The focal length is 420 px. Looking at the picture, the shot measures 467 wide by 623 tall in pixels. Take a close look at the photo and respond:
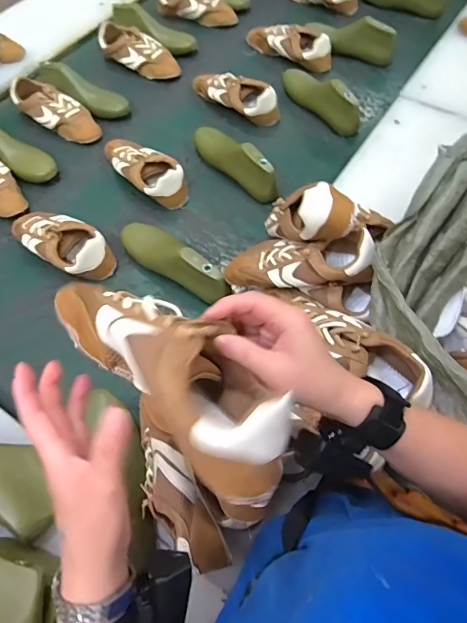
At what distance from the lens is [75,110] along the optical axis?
97.2cm

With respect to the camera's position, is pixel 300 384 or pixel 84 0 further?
pixel 84 0

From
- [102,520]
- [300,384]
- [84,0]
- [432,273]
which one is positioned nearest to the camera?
[102,520]

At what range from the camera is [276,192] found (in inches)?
33.13

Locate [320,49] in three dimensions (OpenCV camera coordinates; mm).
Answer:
(217, -650, 1038)

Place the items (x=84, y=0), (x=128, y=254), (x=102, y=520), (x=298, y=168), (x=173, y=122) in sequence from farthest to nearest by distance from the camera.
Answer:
(x=84, y=0), (x=173, y=122), (x=298, y=168), (x=128, y=254), (x=102, y=520)

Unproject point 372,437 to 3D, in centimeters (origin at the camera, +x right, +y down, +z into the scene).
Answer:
(11.4, 10.3, 34.3)

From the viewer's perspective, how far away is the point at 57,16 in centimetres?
118.2

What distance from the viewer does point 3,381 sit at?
2.303 ft

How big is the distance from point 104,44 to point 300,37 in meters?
0.506

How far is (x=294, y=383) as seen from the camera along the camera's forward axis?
0.319m

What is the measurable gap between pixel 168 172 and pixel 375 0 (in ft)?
3.068

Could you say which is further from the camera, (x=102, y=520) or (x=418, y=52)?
(x=418, y=52)

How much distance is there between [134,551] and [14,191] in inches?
28.81

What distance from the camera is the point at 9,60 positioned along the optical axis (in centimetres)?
107.2

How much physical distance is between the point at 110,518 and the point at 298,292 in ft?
1.537

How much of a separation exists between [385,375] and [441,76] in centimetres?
88.0

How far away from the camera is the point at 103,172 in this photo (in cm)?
92.6

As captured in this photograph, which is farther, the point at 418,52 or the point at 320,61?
the point at 418,52

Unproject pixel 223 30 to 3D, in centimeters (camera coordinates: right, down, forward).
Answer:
(-2.8, -80.9, 120.4)

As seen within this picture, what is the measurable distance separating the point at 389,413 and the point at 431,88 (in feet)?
3.292

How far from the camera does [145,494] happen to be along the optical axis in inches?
20.65

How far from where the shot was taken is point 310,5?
1242 mm
